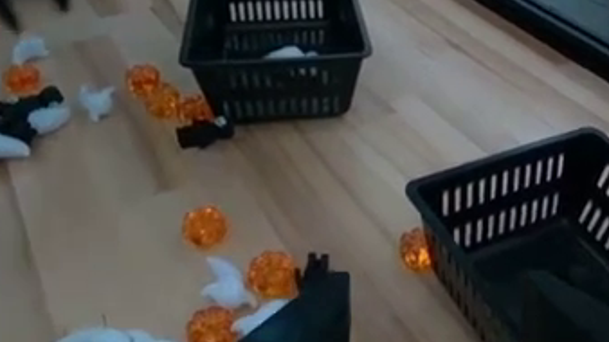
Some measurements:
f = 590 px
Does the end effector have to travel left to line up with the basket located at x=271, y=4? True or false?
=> true
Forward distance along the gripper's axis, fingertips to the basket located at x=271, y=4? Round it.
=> 0.37 m or so.
